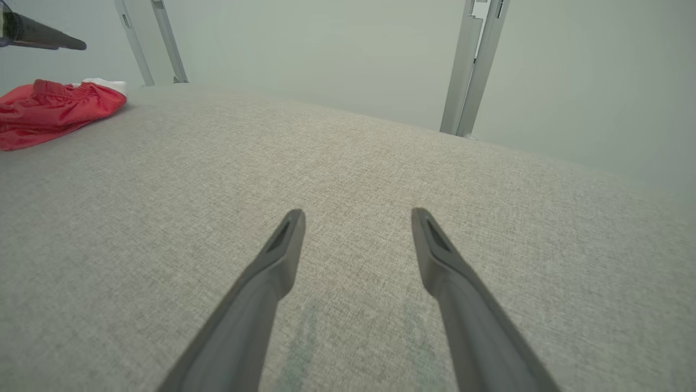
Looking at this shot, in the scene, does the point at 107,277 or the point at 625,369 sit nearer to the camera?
the point at 625,369

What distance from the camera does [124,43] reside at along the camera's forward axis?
84.7cm

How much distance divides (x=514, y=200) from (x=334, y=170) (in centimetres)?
14.4

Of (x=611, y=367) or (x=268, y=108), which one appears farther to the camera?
(x=268, y=108)

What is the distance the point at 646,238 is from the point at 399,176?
0.176 metres

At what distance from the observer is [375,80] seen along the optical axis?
645 millimetres

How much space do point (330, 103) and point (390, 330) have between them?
2.303 feet

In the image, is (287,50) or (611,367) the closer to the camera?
(611,367)

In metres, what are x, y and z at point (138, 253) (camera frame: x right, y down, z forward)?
(-0.130, 0.036, 0.163)

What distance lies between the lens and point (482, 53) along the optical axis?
20.35 inches

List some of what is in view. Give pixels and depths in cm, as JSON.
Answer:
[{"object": "metal post", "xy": [468, 65], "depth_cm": 53.4}, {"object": "garment", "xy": [54, 106], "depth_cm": 30.4}]

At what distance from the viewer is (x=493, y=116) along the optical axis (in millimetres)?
566

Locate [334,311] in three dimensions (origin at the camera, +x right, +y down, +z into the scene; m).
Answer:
(-0.007, 0.058, 0.132)

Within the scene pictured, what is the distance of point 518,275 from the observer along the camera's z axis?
0.148 metres

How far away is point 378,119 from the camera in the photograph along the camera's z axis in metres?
0.360

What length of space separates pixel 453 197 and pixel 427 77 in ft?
1.524

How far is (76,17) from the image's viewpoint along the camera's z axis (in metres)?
0.721

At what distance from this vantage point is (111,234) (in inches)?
6.91
